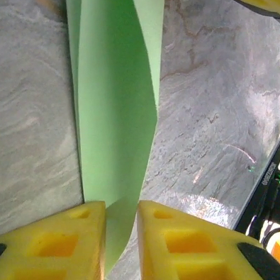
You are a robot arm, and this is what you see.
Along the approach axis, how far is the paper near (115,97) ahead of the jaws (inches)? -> ~0.4 inches
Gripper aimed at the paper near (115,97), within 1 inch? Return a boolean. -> False
